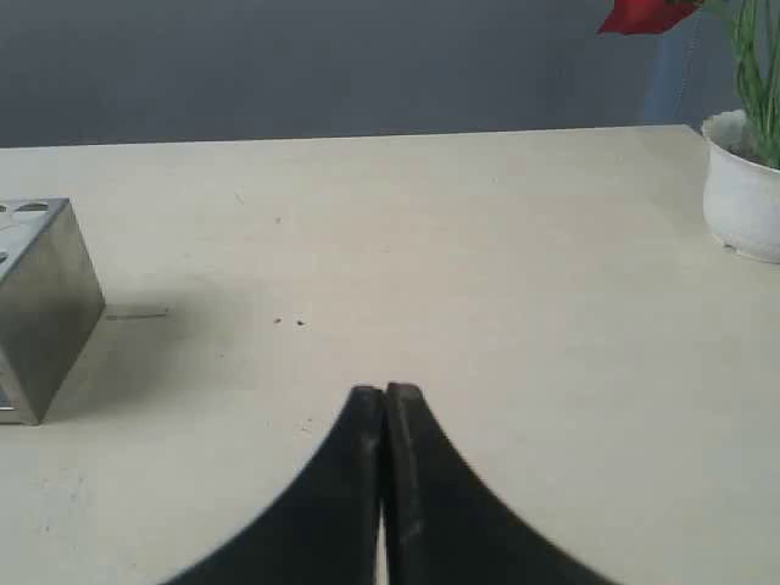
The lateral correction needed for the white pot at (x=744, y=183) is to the right.
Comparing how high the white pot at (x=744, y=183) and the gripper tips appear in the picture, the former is higher.
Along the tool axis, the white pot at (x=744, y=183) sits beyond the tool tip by 33.1 cm.
